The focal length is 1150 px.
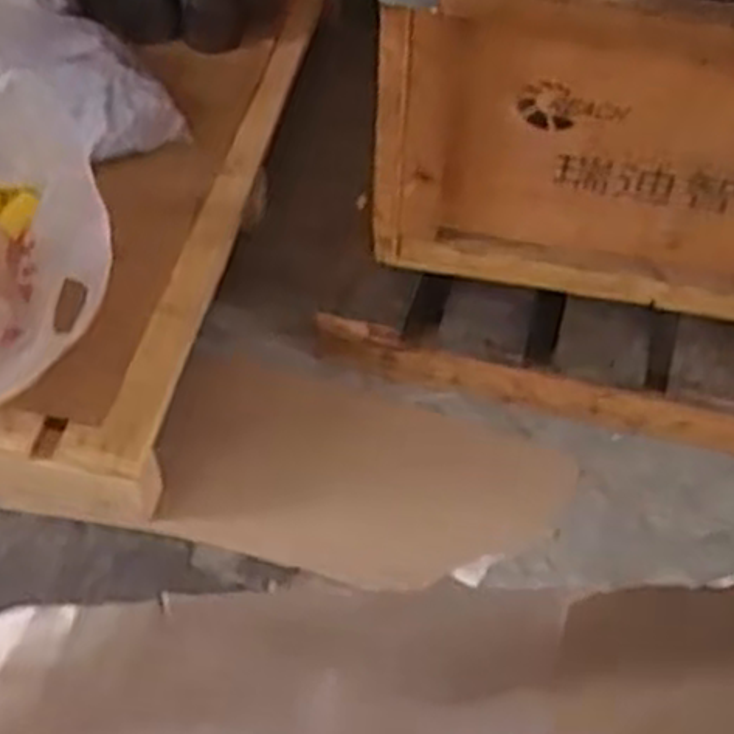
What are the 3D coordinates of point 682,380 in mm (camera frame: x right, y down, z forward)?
(387, 17, 1397)

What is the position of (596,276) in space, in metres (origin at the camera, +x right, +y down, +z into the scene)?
(0.269, -0.105, 1.325)

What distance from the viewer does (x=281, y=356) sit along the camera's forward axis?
1.58 metres

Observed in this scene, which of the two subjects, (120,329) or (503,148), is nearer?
(503,148)

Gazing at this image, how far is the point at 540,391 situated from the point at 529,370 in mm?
38

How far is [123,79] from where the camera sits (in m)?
1.58

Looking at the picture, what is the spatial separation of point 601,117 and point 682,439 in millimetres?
502

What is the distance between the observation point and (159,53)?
1.69 m

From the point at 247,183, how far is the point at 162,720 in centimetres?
116.1

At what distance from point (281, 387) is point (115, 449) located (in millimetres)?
299

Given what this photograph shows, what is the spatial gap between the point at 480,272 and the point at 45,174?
0.51 m

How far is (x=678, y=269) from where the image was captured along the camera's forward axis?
1290 mm

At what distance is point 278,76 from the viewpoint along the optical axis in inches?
65.69

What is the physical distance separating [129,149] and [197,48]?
0.21 m

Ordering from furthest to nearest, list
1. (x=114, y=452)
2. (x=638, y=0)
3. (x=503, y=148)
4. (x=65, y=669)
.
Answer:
1. (x=114, y=452)
2. (x=503, y=148)
3. (x=638, y=0)
4. (x=65, y=669)

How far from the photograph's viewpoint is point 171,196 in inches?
61.42

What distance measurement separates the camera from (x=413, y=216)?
1303 mm

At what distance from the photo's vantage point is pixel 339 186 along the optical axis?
5.251ft

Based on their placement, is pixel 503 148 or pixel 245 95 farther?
pixel 245 95

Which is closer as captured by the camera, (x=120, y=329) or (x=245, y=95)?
(x=120, y=329)

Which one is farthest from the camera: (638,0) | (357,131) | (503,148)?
(357,131)

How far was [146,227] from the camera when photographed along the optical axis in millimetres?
1568

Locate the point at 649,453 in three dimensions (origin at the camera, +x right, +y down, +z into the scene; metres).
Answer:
(0.364, 0.111, 1.472)
